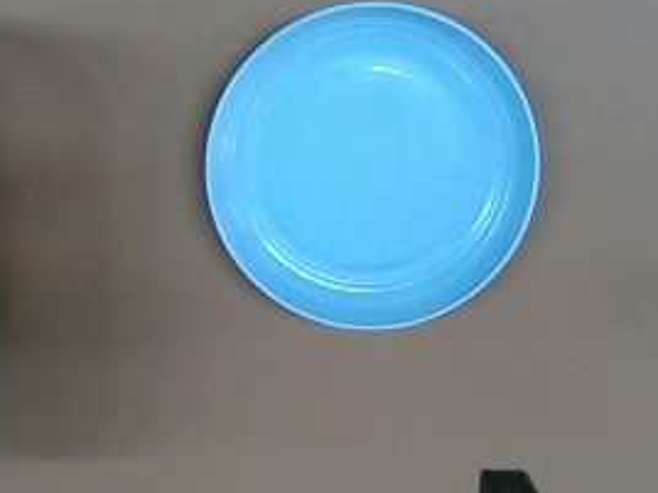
Teleop here, how wide is the blue plate so I can set the jaws in inches?
Answer:
7.8
